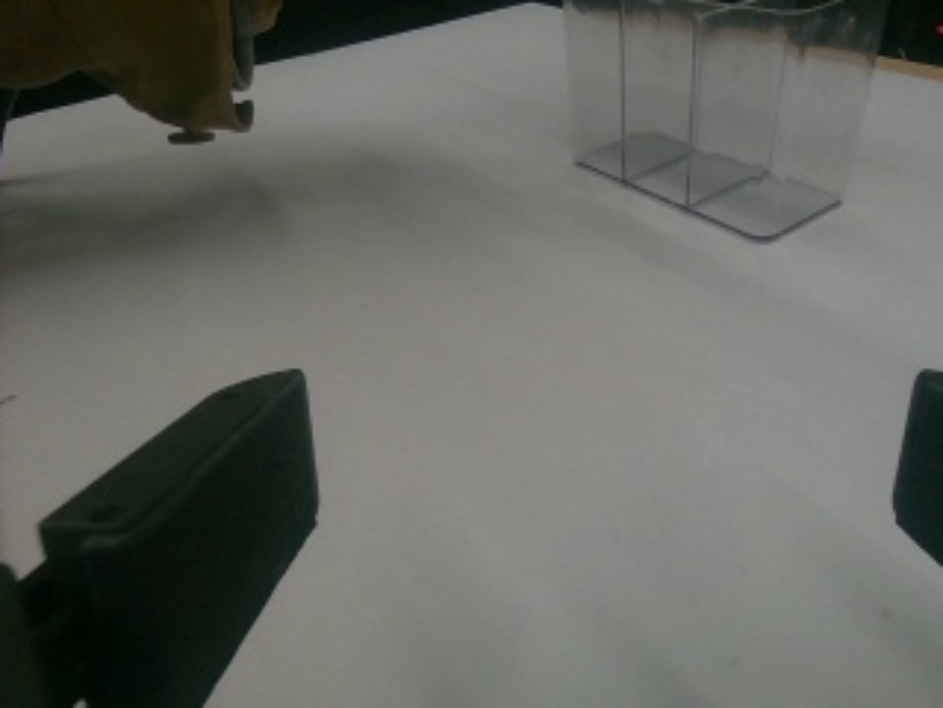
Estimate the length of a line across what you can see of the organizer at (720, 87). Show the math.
Actual size: about 12.9 cm
Edges: (573, 119), (859, 119)
Apparent size = 859 - 573 = 286 px
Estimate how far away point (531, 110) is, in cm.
41.6
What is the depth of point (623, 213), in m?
0.293
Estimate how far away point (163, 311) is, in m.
0.256
